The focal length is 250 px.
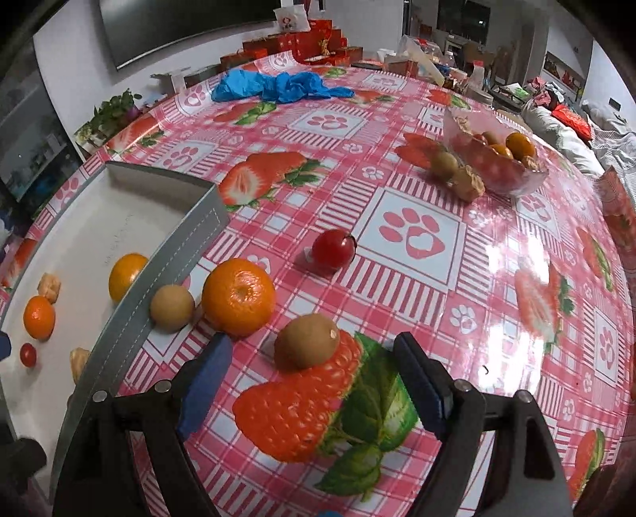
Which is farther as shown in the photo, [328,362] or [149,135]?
[149,135]

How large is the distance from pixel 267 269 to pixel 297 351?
0.060 meters

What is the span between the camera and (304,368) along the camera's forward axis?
11.6 centimetres

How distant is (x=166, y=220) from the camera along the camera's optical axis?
0.170 m

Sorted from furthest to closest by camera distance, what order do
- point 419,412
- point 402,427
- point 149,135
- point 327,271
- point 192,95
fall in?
point 192,95
point 149,135
point 327,271
point 402,427
point 419,412

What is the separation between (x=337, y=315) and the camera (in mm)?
130

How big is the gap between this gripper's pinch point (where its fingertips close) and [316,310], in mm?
16

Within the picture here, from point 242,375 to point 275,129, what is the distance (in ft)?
0.815

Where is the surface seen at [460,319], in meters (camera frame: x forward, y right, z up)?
(0.124, 0.088, -0.028)

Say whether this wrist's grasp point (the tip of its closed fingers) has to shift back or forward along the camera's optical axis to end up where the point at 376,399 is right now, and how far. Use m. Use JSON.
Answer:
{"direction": "back", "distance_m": 0.023}

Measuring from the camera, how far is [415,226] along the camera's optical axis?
160 mm

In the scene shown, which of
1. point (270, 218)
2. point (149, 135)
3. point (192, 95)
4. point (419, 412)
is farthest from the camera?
point (192, 95)

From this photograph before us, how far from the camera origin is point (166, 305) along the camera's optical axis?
0.113m

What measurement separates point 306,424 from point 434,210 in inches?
6.64

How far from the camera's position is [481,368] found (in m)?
0.107

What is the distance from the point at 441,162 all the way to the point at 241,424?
9.32 inches

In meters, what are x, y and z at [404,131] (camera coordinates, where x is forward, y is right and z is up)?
(0.234, 0.107, 0.163)

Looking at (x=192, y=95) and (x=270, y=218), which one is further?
(x=192, y=95)

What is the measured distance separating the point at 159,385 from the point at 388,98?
0.420 m

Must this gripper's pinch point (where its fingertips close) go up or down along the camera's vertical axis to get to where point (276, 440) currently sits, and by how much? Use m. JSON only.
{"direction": "down", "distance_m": 0.045}

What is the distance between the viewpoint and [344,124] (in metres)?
0.241

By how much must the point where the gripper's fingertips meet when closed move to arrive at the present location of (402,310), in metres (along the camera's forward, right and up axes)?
(0.000, 0.050, 0.015)

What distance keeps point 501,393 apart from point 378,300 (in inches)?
3.86

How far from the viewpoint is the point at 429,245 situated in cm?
15.1

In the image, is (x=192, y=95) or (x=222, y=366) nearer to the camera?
(x=222, y=366)

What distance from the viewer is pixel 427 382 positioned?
0.245 feet

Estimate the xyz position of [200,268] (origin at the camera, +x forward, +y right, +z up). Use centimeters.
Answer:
(15.0, -7.3, 0.3)
